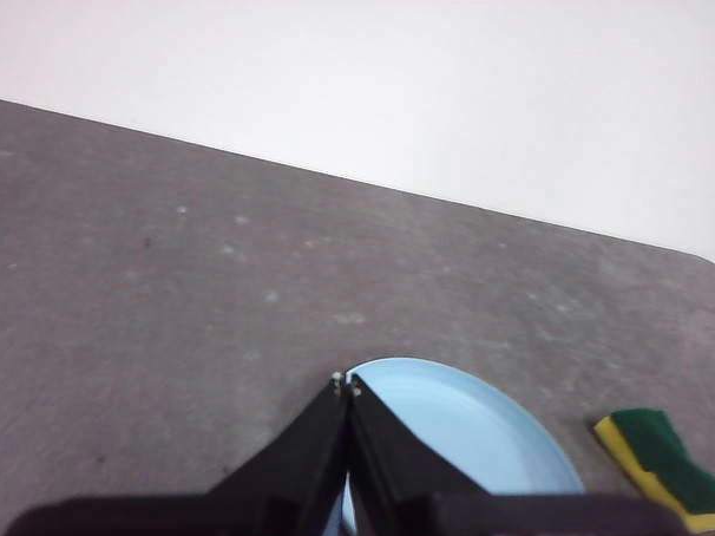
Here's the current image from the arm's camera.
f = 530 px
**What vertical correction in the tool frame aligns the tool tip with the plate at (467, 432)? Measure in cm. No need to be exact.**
Move the gripper 19cm down.

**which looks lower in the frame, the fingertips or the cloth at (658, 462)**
The cloth at (658, 462) is lower in the frame.

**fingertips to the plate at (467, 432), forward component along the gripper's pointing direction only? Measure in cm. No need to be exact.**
25cm more.

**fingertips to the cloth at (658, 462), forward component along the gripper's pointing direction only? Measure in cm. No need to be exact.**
25cm more.

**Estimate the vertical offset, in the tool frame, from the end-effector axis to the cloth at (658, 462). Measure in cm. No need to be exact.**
Shift 22cm down.

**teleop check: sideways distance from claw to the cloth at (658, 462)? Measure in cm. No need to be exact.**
About 26cm right, I think.

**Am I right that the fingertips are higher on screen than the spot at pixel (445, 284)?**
No.

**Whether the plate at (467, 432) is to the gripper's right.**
Yes

